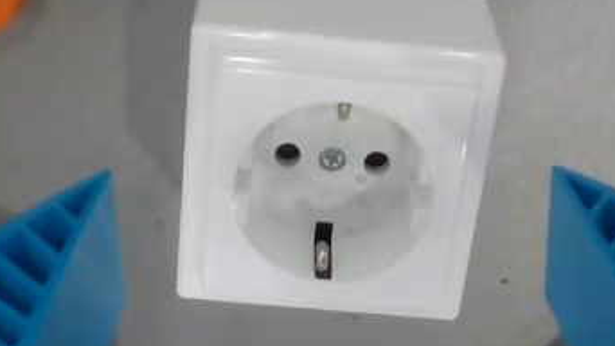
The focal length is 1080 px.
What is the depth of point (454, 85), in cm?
20.9
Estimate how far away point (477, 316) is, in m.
0.289
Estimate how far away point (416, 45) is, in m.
0.208
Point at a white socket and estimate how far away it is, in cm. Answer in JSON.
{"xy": [346, 91], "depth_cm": 20.9}
